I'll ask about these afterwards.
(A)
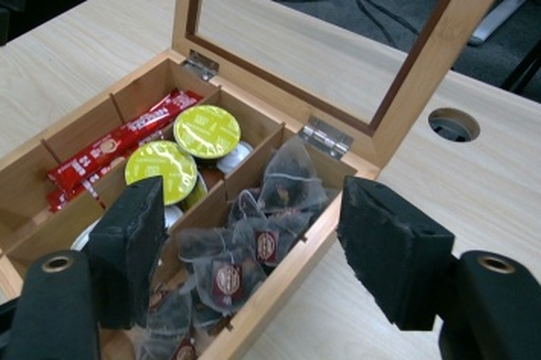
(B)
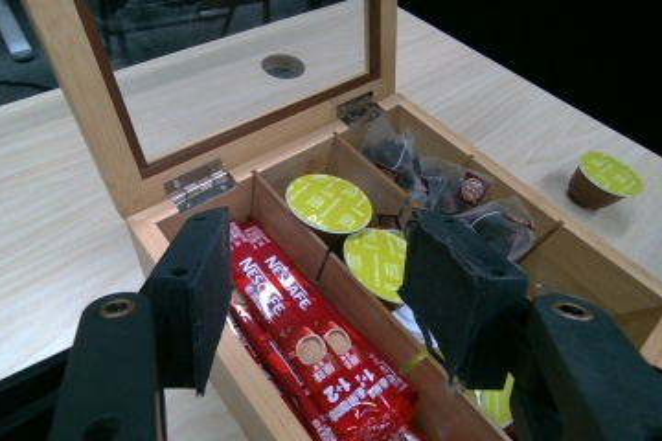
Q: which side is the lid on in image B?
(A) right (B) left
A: B
